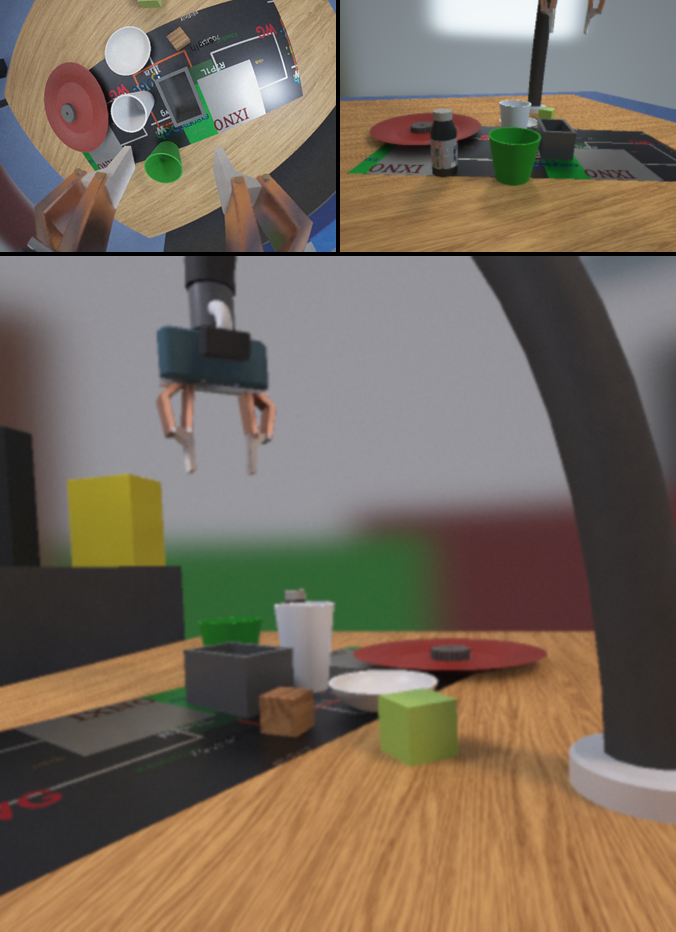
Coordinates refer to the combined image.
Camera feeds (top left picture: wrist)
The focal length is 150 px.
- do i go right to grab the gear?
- no
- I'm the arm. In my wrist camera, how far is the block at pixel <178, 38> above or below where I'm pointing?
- 11.9 centimeters up
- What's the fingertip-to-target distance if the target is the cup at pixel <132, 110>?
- 23.9 centimeters
